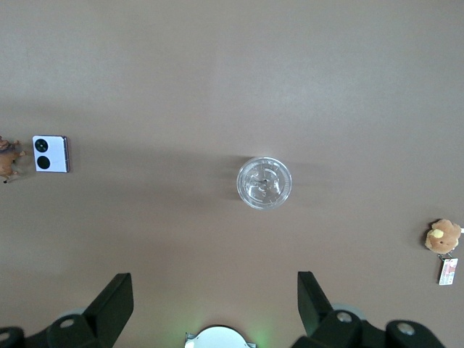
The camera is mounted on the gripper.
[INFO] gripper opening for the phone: 8.1 cm
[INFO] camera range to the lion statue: 63.6 cm
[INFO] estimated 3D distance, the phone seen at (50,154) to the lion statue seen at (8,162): 9.4 cm
